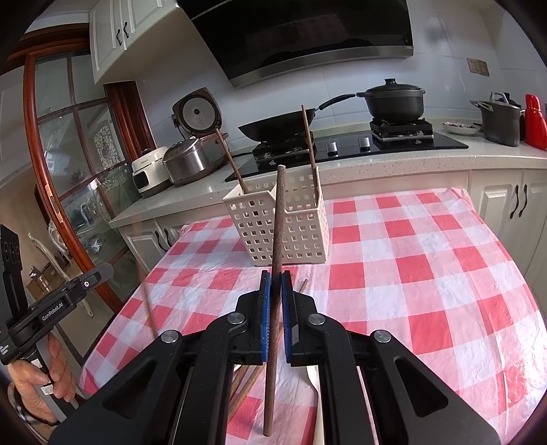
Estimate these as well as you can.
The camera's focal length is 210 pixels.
real distance the surface at (211,177) to the surface at (113,239):
0.89 metres
viewer distance to the surface at (388,86):
0.52 metres
the surface at (236,66) observed depth:
0.76 metres
